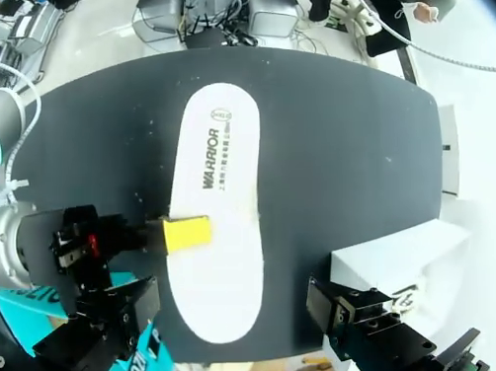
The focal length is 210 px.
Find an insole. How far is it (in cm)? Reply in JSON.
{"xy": [217, 224], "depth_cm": 17.0}
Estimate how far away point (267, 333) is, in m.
0.406
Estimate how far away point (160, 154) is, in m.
0.313
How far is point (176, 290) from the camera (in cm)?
16.8
